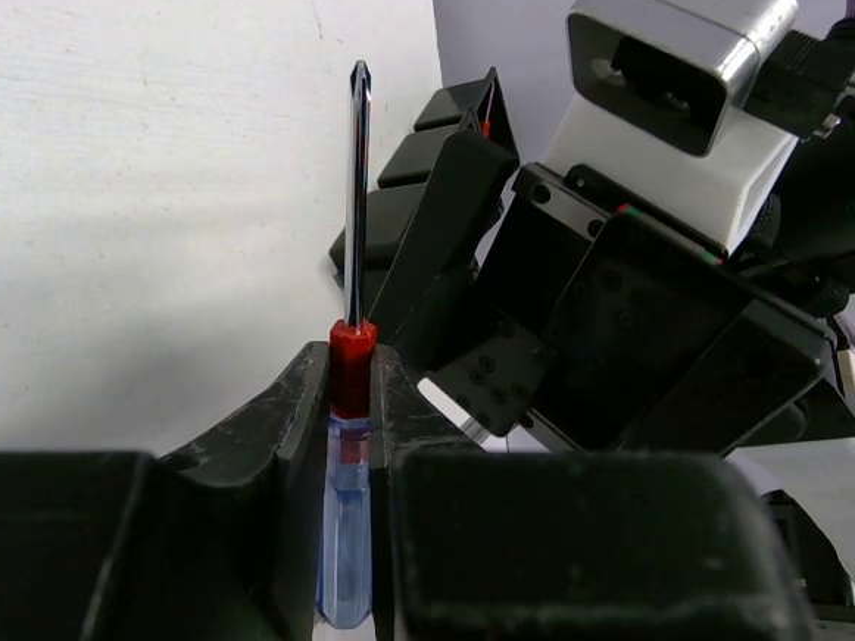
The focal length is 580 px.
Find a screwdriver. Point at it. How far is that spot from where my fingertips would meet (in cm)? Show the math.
Where the fingertips would meet: pixel (352, 358), depth: about 14.9 cm
Screwdriver: pixel (352, 405), depth: about 13.6 cm
Ahead = object depth - fingertip depth = 13.6 - 14.9 = -1.3 cm
Right of the fingertips: about 0.1 cm
Down from the fingertips: about 0.9 cm
Total distance = sqrt(ahead^2 + right^2 + down^2) = sqrt((-1.3)^2 + 0.1^2 + 0.9^2) = 1.6 cm
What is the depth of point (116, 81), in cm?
34.5
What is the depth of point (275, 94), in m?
0.472
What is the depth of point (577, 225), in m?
0.174
